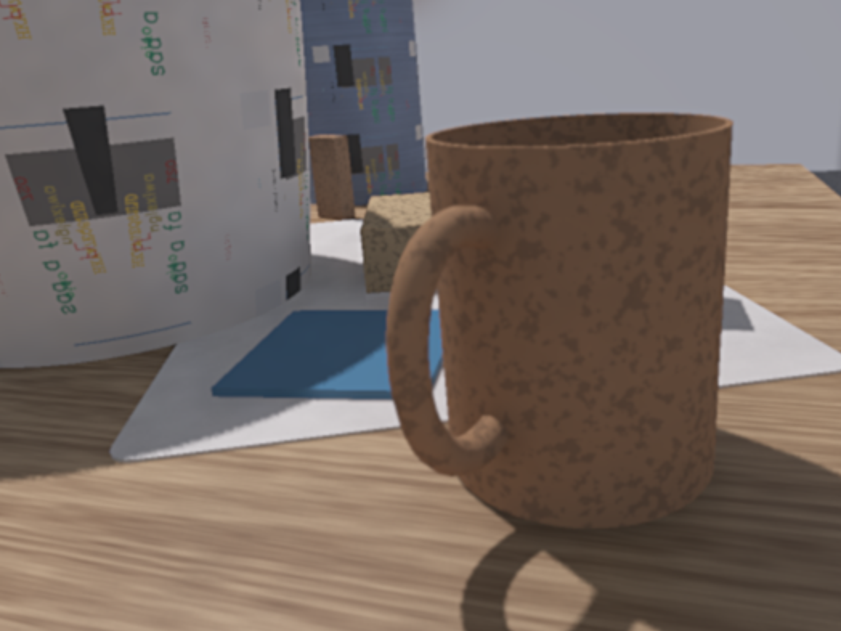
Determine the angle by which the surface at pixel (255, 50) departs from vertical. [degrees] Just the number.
3

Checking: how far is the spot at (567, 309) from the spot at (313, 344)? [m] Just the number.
0.174

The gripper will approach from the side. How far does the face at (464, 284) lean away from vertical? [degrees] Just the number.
0

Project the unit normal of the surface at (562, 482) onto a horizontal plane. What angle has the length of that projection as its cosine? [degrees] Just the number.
0

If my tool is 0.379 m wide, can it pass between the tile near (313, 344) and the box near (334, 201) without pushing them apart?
No.

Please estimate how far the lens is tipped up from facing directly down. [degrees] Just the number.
70

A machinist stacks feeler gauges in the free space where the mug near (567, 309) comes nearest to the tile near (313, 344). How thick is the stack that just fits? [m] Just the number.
0.022

